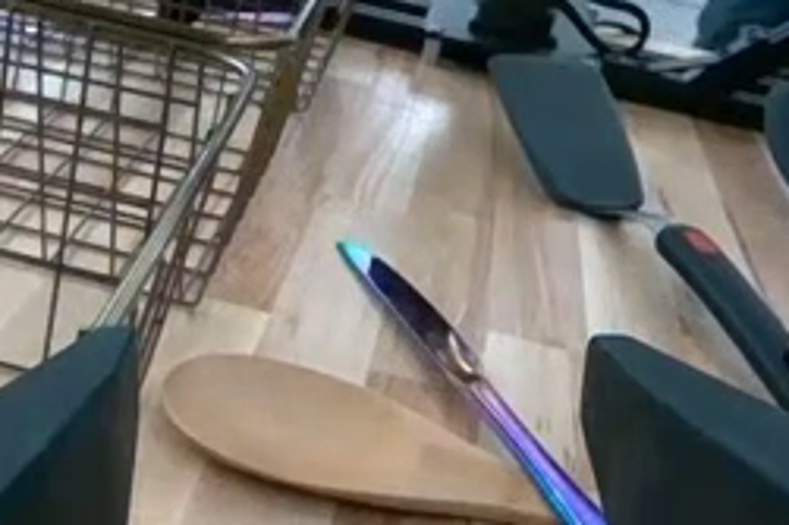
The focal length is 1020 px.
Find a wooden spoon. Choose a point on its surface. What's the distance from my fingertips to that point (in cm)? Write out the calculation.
Where the fingertips would meet: pixel (374, 403), depth ~ 11.0 cm
Wooden spoon: pixel (290, 425), depth ~ 35.8 cm
Forward = object depth - fingertip depth = 35.8 - 11.0 = 24.8 cm
Right of the fingertips ~ -0.6 cm
Down from the fingertips ~ 5.2 cm
Distance = sqrt(forward**2 + right**2 + down**2) = sqrt(24.8**2 + (-0.6)**2 + 5.2**2) = 25.3 cm
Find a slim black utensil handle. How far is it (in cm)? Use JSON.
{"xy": [689, 253], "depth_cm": 47.9}
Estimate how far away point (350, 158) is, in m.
0.579
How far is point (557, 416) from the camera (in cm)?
39.7
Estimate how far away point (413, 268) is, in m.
0.479
